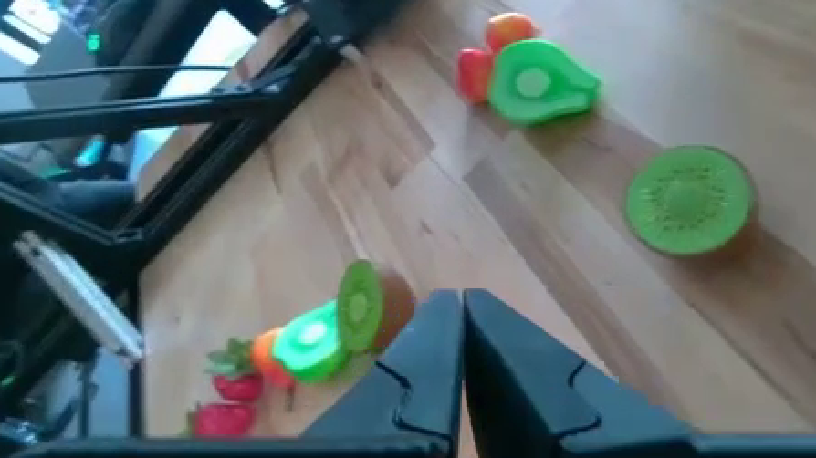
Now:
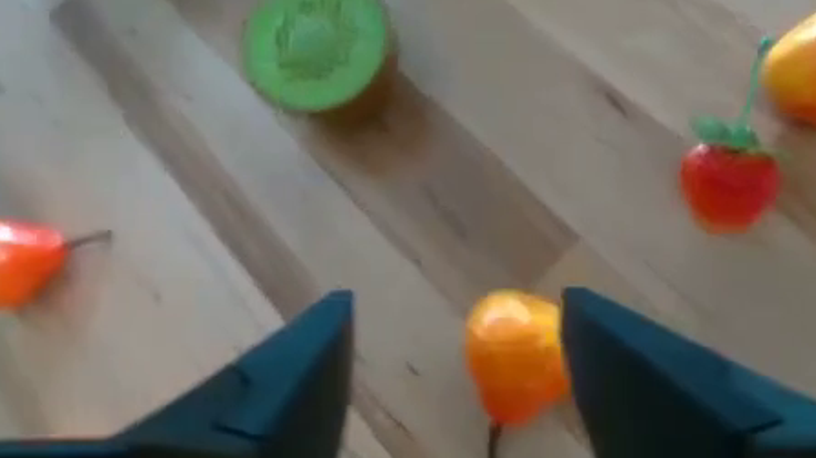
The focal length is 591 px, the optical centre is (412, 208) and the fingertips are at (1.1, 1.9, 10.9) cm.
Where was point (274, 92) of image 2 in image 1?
[651, 239]
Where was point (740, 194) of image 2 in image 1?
out of view
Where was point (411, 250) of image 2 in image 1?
[778, 382]
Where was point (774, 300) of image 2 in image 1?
out of view
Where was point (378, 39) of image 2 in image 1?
[744, 199]
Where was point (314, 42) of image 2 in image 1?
[686, 200]
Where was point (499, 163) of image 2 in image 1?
out of view
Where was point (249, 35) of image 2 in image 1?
[629, 194]
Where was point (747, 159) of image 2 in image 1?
out of view
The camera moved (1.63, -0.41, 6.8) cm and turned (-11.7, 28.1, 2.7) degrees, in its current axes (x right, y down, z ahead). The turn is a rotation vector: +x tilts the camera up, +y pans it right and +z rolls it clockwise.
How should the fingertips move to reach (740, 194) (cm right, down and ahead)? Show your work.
Match in image 1: out of view, so can't triangulate
Depth ≈ 16.1 cm
Right of the camera = (x − centre x) × depth ÷ focal length = (740 − 412) × 16.1 ÷ 591 = 8.9 cm
Down from the camera = (y − centre y) × depth ÷ focal length = (194 − 208) × 16.1 ÷ 591 = -0.4 cm
Offset = (right, down, depth) − fingertips = (8.9, -0.4, 16.1) − (1.1, 1.9, 10.9) = (7.8, -2.3, 5.2) cm
Would the fingertips close on that exact spot? no
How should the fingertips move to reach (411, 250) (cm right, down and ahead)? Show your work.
Match in image 1: (778, 382)
Lens distortion: small, but the parallax is too slight for a reliable depth
Depth ≈ 19.2 cm
Right of the camera = (x − centre x) × depth ÷ focal length = (411 − 412) × 19.2 ÷ 591 = 0.0 cm
Down from the camera = (y − centre y) × depth ÷ focal length = (250 − 208) × 19.2 ÷ 591 = 1.4 cm
Offset = (right, down, depth) − fingertips = (0.0, 1.4, 19.2) − (1.1, 1.9, 10.9) = (-1.1, -0.5, 8.3) cm
Would the fingertips close on that exact spot? no
